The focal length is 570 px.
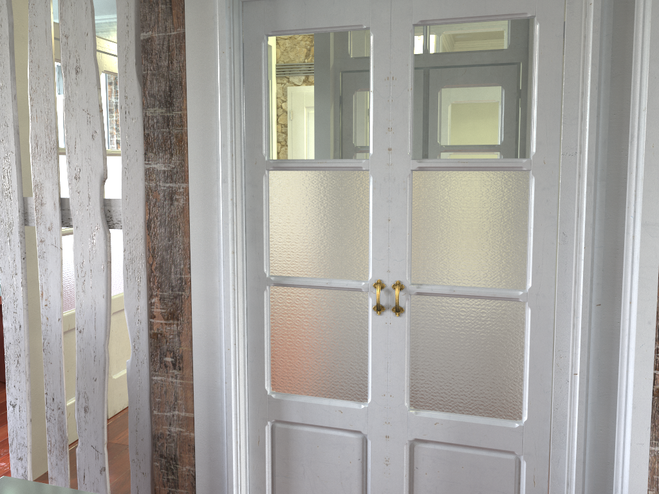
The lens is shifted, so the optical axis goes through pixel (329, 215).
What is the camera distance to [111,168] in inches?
134

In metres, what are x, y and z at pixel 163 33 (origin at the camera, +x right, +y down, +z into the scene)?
(-0.58, -0.64, 2.01)

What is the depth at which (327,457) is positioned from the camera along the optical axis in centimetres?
203

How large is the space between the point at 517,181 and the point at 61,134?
7.81 ft

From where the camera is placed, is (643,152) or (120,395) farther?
(120,395)

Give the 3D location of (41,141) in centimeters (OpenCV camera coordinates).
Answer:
(-114, -29, 225)

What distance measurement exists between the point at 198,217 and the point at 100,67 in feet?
5.68

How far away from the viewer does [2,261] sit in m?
2.35

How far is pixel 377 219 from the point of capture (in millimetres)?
1893

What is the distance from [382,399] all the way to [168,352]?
2.65ft

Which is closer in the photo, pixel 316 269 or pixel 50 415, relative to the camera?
pixel 316 269

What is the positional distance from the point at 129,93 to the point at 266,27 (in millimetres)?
586

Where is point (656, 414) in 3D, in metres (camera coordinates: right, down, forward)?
(0.92, 0.56, 1.60)

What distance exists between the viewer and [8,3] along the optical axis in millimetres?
2244

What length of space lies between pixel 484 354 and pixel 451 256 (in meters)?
0.34

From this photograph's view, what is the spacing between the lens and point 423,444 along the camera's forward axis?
1933 mm

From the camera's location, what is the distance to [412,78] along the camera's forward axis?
1833mm

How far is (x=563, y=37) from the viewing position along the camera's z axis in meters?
1.69

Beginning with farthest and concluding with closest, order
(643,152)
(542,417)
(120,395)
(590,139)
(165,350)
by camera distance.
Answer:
(120,395) > (165,350) > (542,417) > (590,139) > (643,152)

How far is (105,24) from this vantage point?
3.33 metres

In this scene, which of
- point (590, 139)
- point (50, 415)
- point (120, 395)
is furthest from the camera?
point (120, 395)

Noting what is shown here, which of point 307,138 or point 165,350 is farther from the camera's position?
point 165,350

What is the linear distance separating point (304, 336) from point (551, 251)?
88 cm
